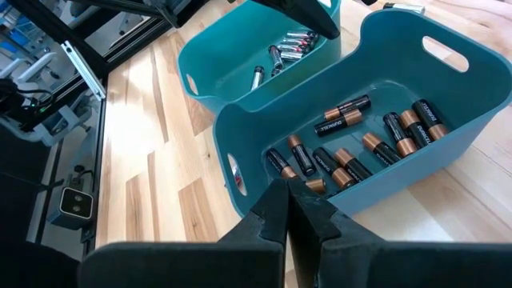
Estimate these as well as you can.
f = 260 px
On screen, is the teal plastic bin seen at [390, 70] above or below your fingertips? In the picture, the teal plastic bin seen at [390, 70] is above the fingertips.
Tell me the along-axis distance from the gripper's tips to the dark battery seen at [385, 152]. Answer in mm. 121 millimetres in the pointing direction.
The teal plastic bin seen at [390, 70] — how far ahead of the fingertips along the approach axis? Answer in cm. Something like 18.6 centimetres.
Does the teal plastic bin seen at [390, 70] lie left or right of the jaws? Right, as far as I can tell.
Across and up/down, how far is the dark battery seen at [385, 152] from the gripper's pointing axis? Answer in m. It's 0.103 metres to the right and 0.032 metres down.
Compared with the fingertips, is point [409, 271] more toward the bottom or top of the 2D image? Point [409, 271] is closer to the bottom edge than the fingertips.
